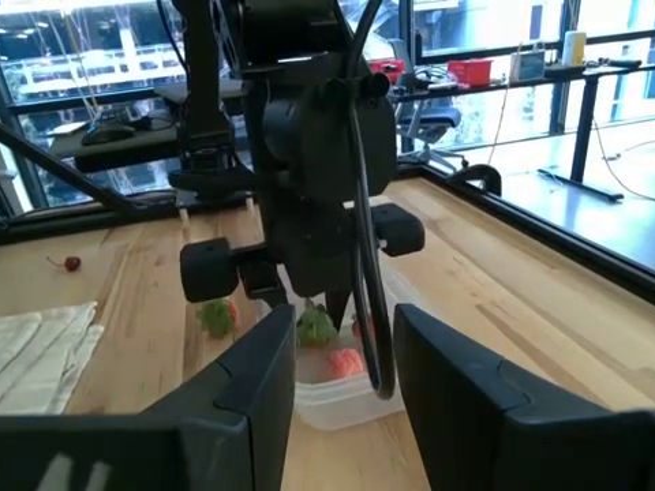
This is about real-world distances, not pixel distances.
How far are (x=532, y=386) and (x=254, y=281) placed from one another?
0.28 metres

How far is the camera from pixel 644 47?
3770 mm

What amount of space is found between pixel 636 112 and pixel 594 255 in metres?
4.39

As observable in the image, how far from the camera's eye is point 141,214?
0.71 m

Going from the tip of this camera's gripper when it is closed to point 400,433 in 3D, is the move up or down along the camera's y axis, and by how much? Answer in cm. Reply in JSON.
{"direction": "down", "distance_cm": 10.8}

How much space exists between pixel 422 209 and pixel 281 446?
60.8cm

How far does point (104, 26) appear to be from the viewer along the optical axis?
301.7cm

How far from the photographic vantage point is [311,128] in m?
0.24

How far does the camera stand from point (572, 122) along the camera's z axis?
11.975 ft

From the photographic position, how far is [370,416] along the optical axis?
12.33 inches

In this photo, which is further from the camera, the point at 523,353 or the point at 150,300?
the point at 150,300

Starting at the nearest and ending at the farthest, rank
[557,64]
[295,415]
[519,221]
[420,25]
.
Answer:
[295,415]
[519,221]
[557,64]
[420,25]

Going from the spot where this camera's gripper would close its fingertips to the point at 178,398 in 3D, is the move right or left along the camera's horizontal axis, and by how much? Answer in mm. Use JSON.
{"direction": "left", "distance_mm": 27}

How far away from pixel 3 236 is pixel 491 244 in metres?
0.72

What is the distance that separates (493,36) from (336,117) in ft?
12.70

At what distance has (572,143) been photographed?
358.5 centimetres

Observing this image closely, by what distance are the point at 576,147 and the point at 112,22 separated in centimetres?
330.8

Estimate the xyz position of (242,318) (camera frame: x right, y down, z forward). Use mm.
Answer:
(-85, 73, 437)

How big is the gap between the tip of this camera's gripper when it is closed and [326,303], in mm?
283

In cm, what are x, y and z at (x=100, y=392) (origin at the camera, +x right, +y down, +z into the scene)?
(-18.5, 11.9, 34.9)

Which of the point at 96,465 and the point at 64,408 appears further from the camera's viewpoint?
the point at 64,408

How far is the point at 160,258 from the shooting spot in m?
0.58

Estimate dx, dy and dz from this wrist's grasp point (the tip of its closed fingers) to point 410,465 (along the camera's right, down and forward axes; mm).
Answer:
(45, 118, 167)

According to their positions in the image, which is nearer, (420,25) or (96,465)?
(96,465)

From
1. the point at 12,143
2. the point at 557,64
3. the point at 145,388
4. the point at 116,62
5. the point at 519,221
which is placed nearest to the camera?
the point at 145,388

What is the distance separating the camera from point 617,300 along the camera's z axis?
1.366 feet

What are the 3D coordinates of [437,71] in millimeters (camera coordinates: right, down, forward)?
(628, -1000, 2573)
